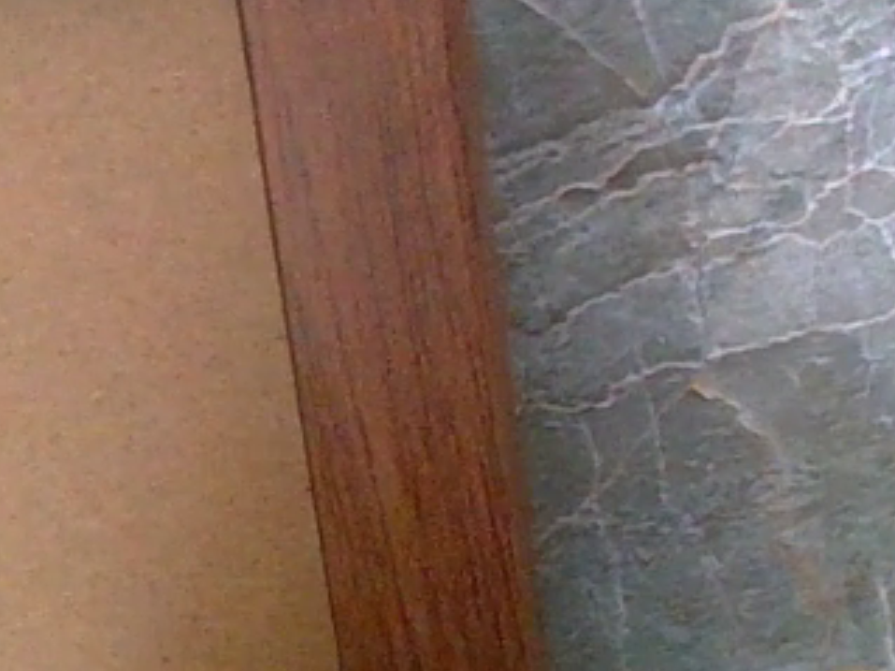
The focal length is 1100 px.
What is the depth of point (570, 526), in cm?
10.1
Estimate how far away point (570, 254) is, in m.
0.096
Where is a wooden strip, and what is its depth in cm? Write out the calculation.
Location: (360, 35)
Opposite edges: (298, 358), (504, 334)
Size in pixels = sqrt((504 - 298)^2 + (358 - 334)^2) = 207 px
Real size ≈ 1.6 cm
Distance from the camera = focal length * real size / size in pixels = 1100 * 1.6 / 207 = 8.5 cm
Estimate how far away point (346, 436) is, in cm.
8.5
